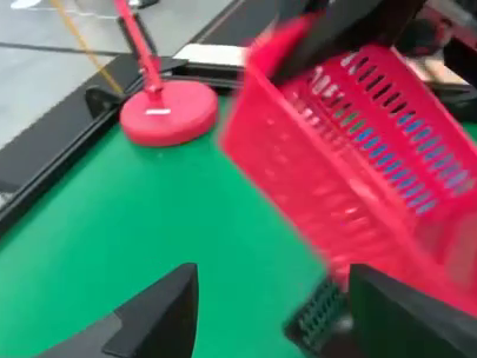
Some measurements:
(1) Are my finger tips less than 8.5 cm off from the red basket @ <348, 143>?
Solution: No
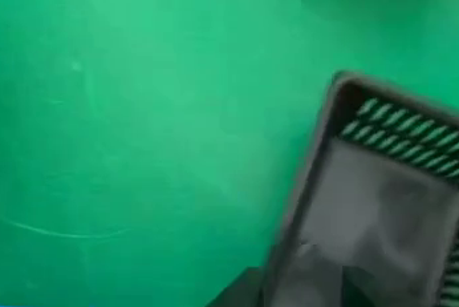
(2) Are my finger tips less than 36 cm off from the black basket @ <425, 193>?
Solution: Yes
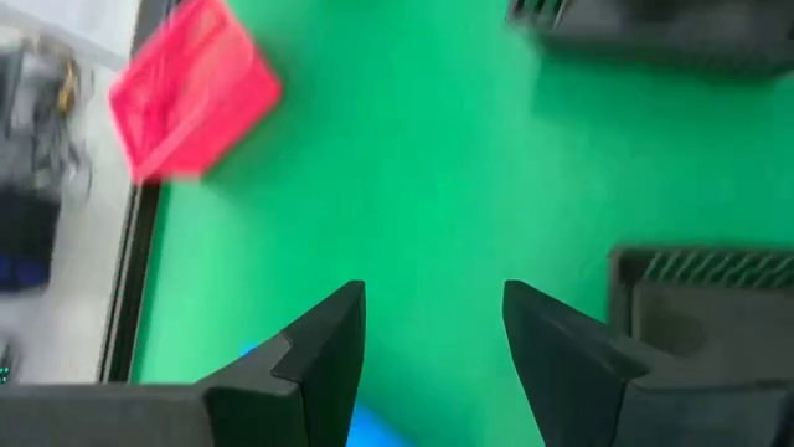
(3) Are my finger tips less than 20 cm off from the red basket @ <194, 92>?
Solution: No
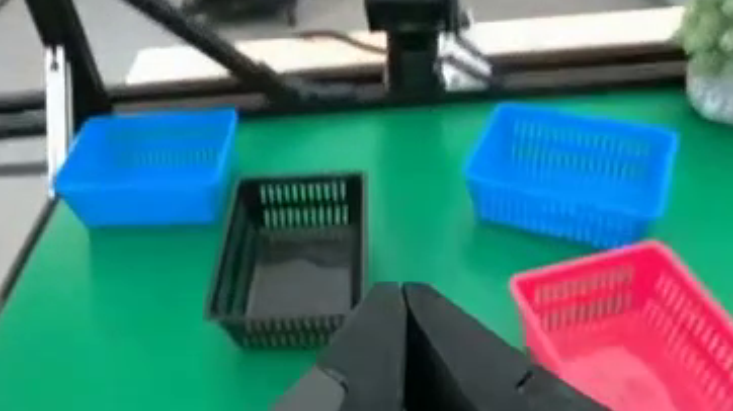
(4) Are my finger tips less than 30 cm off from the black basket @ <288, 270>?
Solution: No
